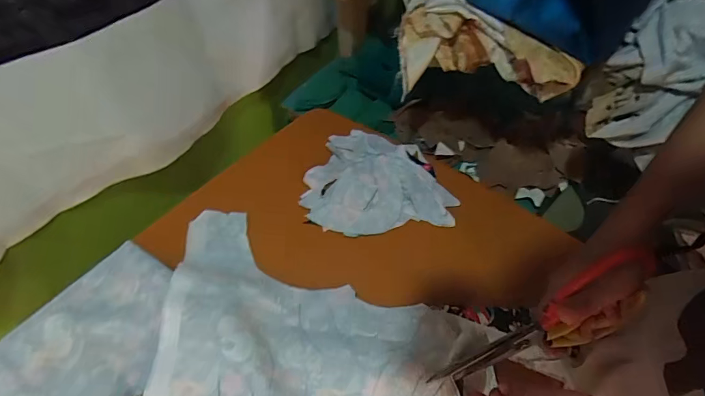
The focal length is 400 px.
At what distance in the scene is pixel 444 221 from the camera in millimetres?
522

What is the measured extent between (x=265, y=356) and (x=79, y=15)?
0.429m

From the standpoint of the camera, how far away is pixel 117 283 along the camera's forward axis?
1.440ft

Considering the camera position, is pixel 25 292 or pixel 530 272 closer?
pixel 530 272

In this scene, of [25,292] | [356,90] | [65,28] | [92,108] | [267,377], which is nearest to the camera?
[267,377]

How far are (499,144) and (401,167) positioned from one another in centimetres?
26.2

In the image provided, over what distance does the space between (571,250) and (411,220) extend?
0.197 metres

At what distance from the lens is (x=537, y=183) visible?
2.175 feet

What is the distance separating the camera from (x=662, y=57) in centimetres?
40.5

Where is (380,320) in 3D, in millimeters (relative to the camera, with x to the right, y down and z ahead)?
(30, 128, 428)

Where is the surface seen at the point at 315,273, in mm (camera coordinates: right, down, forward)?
(-45, 94, 510)

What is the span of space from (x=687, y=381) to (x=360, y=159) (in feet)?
1.341

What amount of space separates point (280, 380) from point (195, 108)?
0.488 meters

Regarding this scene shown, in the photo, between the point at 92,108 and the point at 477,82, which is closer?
the point at 92,108

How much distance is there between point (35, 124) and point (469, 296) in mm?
573

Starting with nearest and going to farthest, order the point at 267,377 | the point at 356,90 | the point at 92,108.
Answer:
the point at 267,377 < the point at 92,108 < the point at 356,90

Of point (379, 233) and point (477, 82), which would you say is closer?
point (379, 233)

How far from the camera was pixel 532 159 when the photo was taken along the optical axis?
2.224 feet

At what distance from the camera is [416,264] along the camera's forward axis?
506 mm

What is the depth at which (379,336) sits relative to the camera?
41.0 centimetres

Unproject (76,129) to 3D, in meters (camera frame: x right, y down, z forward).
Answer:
(-0.357, -0.090, 0.543)

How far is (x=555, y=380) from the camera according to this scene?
0.402 m

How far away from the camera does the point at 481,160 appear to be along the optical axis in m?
0.700
